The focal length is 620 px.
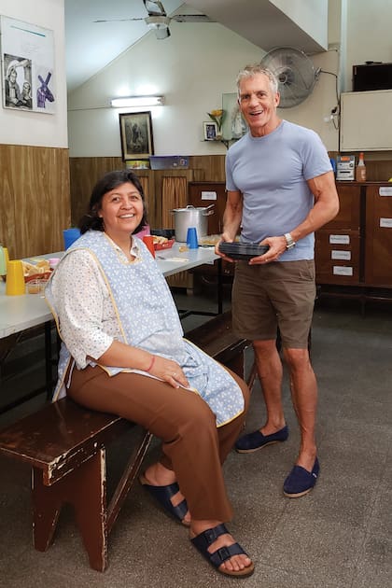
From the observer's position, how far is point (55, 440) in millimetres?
1830

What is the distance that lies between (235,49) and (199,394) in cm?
465

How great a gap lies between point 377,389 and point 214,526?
1.86 meters

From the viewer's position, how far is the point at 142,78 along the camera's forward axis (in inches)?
248

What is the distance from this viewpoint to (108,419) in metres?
1.96

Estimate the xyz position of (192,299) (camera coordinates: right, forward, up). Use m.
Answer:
(-0.03, 6.04, -0.05)

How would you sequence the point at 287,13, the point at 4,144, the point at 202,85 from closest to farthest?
1. the point at 4,144
2. the point at 287,13
3. the point at 202,85

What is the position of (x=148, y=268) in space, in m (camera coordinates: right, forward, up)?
(-0.17, 2.17, 0.09)

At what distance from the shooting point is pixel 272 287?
241cm

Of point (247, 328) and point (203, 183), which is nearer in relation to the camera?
point (247, 328)

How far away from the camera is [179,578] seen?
1.86 meters

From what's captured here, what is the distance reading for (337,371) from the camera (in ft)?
12.6

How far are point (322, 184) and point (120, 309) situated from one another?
880 millimetres

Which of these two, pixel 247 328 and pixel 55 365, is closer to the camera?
pixel 247 328

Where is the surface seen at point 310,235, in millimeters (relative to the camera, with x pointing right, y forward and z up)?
(445, 2402, 227)

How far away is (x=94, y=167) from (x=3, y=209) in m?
3.26

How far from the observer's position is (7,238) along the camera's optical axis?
3.58 meters

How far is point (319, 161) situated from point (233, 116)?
12.4ft

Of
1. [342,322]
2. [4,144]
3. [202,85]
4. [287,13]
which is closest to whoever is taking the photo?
[4,144]

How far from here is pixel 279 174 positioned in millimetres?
2285

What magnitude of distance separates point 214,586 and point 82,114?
18.9 ft

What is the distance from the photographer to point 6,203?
3.56 meters

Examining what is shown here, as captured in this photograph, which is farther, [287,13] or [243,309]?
[287,13]
